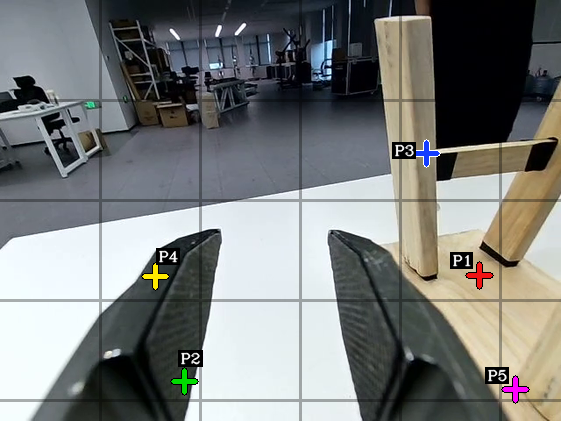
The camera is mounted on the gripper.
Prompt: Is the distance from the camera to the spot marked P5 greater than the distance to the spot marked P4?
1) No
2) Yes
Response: 2) Yes

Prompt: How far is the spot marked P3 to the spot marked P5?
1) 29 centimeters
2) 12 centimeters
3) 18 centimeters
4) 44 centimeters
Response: 3) 18 centimeters

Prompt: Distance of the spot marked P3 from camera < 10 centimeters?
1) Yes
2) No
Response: 2) No

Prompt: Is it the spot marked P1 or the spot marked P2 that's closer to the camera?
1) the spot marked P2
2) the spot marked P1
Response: 1) the spot marked P2

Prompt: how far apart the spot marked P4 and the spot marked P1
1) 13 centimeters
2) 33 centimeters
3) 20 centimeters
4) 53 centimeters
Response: 2) 33 centimeters

